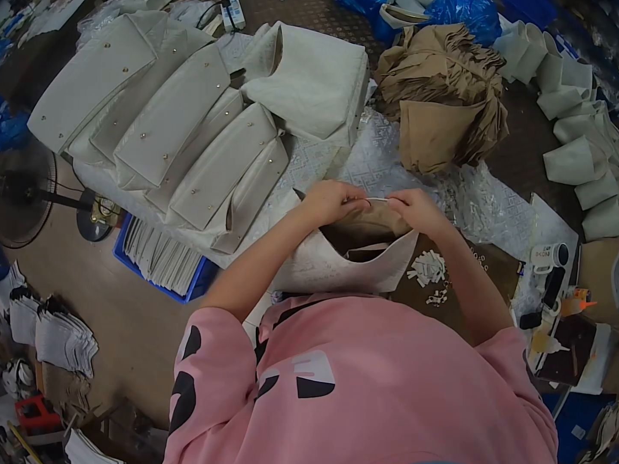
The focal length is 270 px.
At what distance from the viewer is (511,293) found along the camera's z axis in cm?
65.7

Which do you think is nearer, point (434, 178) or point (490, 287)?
point (490, 287)

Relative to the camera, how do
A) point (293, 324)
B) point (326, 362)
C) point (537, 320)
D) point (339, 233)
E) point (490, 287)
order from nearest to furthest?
1. point (326, 362)
2. point (490, 287)
3. point (293, 324)
4. point (339, 233)
5. point (537, 320)

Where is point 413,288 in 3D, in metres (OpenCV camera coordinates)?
(0.275, 0.149, 0.652)

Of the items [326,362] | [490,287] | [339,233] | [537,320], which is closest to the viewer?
[326,362]

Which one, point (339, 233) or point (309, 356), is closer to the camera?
point (309, 356)

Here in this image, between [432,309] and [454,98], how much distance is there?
56.4 cm

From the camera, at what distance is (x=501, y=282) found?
2.165ft

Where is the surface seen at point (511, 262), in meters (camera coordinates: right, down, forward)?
(0.664, 0.098, 0.683)

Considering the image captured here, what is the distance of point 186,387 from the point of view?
224 millimetres

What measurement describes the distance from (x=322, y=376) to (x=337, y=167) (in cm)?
55.8

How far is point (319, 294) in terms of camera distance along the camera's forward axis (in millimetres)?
549

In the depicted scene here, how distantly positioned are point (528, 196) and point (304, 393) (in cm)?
100.2

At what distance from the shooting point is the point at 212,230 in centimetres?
52.1

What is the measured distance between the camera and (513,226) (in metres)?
0.709

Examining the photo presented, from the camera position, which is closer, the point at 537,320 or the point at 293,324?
the point at 293,324

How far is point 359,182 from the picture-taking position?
2.245 ft

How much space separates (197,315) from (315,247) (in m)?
0.222

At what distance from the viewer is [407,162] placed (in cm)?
61.6

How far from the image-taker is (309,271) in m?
0.482

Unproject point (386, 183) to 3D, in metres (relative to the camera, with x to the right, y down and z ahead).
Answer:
(0.197, -0.126, 0.657)

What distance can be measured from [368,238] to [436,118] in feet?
1.049

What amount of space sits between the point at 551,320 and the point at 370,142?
96.7 cm
